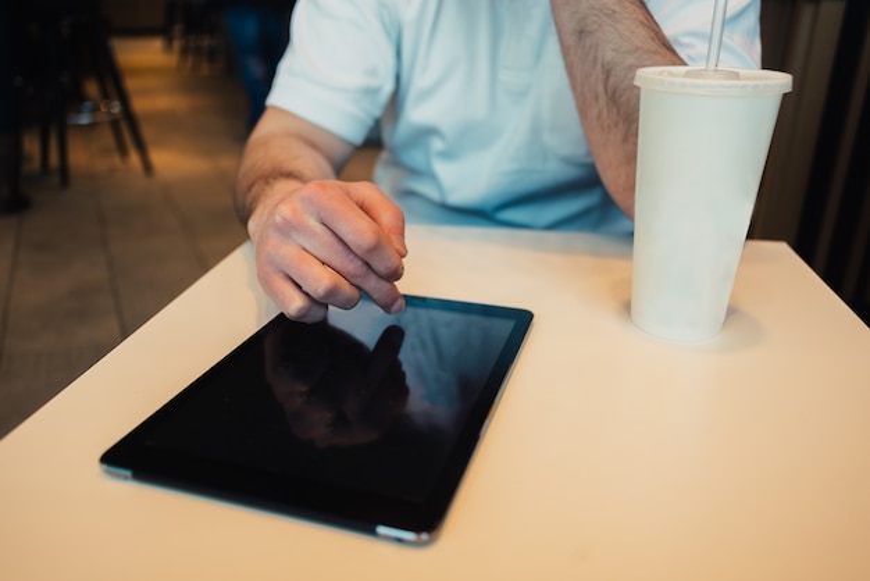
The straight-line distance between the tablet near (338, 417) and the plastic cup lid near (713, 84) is 11.3 inches.
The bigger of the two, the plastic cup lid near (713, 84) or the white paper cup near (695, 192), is the white paper cup.
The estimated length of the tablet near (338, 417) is 8.7 inches.
